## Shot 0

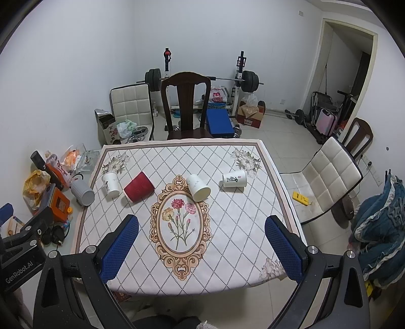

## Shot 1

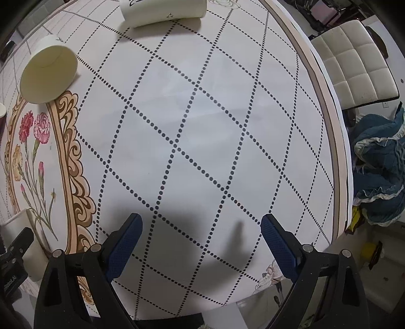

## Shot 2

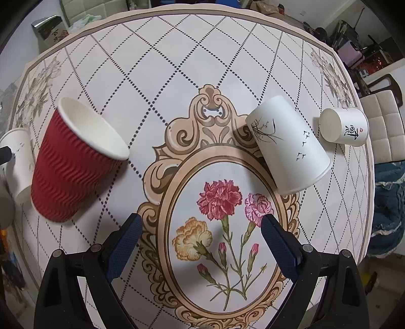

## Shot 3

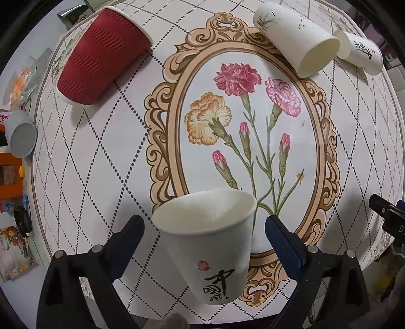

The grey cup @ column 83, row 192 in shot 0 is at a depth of 0.491 m.
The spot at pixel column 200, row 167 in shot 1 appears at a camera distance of 0.140 m.
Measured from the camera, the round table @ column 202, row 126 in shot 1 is 0.138 m away.
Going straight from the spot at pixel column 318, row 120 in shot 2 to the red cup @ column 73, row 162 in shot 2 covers 0.315 m.
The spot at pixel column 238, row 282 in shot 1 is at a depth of 0.156 m.
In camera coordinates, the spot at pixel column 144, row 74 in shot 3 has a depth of 0.146 m.
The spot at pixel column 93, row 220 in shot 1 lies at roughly 0.127 m from the camera.
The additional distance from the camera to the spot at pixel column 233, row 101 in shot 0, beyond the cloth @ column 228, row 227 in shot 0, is 1.623 m.
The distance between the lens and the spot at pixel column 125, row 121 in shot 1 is 0.127 m.
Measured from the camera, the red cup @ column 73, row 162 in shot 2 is 0.082 m away.
